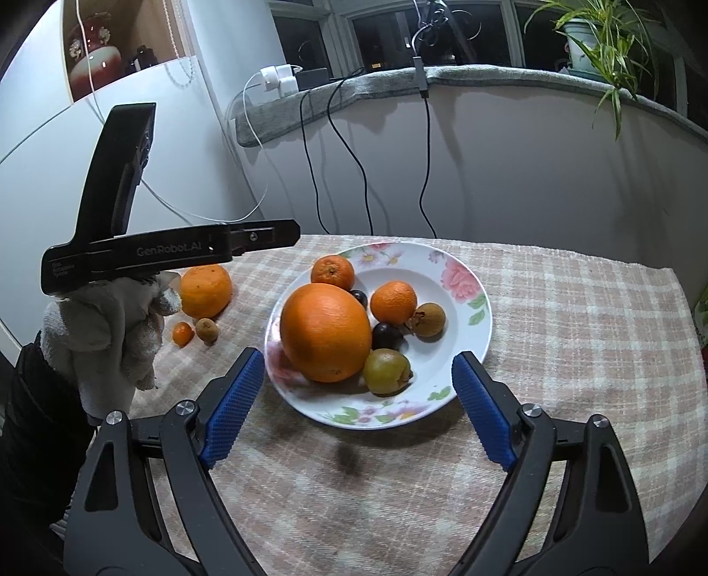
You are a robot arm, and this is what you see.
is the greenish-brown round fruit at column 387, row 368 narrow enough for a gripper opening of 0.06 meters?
yes
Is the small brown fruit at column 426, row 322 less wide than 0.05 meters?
yes
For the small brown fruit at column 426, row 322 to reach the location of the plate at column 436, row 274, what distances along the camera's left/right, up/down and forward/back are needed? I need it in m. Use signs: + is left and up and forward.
-0.018, +0.036, +0.035
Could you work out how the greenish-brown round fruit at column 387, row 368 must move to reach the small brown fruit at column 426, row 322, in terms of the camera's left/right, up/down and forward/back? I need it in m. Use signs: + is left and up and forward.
-0.032, +0.026, +0.028
